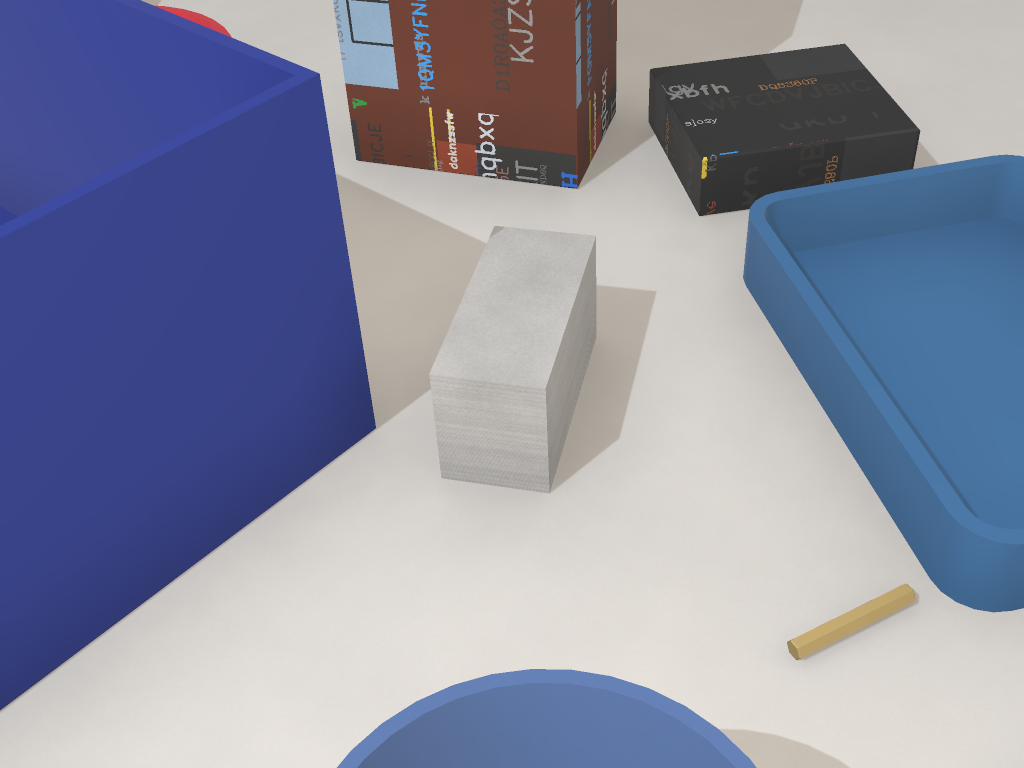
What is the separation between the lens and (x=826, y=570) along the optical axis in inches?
13.32

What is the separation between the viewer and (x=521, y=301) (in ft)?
1.206

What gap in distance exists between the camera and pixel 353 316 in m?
0.359

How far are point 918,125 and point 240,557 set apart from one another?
1.077 ft

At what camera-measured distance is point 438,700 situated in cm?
22.2

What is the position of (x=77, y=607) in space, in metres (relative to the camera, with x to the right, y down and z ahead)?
(-0.112, 0.057, 0.322)

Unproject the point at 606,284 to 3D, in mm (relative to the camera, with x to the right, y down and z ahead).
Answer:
(33, -35, 440)

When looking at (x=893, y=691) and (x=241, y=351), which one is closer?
(x=893, y=691)

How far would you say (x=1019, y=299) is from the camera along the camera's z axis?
16.45 inches

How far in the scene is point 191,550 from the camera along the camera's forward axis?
1.138 ft

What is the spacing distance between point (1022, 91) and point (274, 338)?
14.01 inches

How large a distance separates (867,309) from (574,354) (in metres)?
0.108

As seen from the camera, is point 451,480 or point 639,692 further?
point 451,480

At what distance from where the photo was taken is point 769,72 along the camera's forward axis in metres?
0.499

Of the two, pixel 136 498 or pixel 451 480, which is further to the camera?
pixel 451 480

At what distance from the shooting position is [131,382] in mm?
305

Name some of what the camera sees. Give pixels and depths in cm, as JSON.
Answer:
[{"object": "box", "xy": [776, 125], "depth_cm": 46.7}]

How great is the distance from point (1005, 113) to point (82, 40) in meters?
0.360
